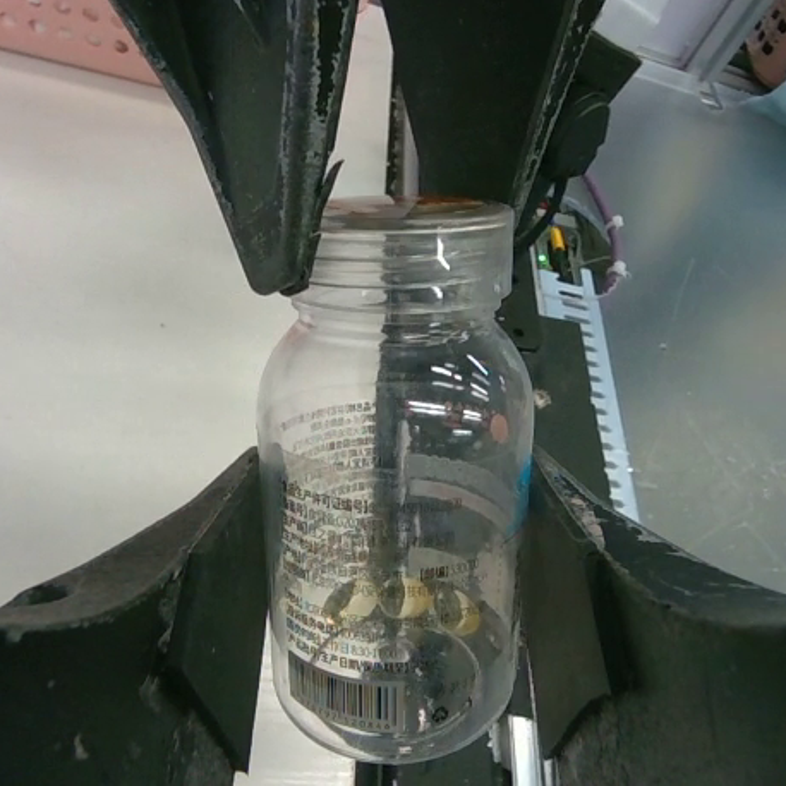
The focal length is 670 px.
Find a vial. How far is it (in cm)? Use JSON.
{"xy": [399, 399], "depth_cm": 10.1}
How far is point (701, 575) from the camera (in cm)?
7.9
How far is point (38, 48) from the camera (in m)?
0.388
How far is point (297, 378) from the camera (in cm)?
10.6
